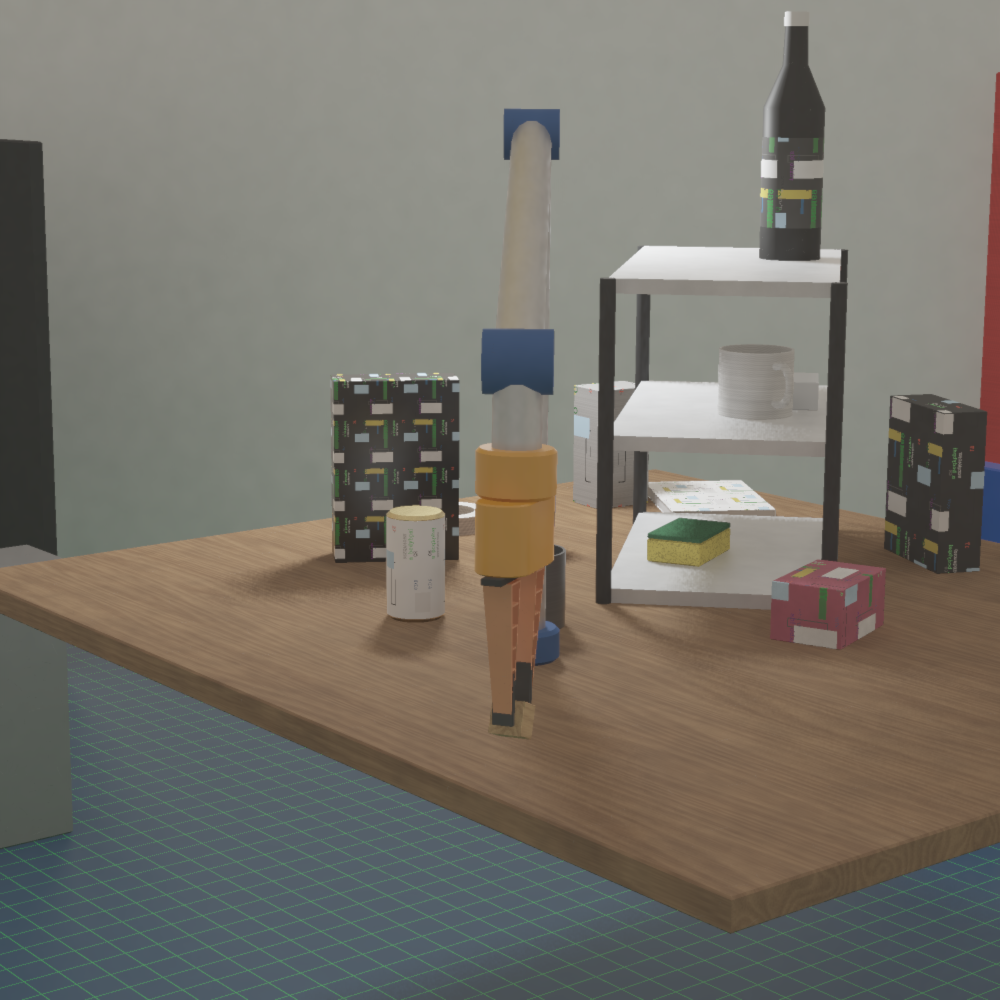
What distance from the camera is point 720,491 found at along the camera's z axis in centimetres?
310.5

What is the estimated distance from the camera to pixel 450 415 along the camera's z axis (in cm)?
270.3

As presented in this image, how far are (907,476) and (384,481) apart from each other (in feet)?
2.17

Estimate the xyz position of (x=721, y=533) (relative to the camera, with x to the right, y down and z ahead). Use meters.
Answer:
(0.275, 0.042, 2.691)

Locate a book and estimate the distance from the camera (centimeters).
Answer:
(708, 498), 305.5 centimeters

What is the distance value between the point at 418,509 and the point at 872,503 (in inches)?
142.37

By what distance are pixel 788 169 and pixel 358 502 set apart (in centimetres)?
67.1

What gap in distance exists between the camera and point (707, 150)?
5.73 metres

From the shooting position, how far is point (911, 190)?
18.762ft

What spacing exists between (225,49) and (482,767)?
13.570 feet

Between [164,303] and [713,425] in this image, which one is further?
[164,303]

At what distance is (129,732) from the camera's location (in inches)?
183.04

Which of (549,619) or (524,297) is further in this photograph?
(549,619)

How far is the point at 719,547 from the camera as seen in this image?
2.69m

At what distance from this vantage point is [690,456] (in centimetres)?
589.2

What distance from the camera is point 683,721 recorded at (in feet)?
6.80

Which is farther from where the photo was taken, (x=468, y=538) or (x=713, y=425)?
(x=468, y=538)

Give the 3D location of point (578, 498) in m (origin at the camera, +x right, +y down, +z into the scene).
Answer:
(0.112, -0.002, 3.092)
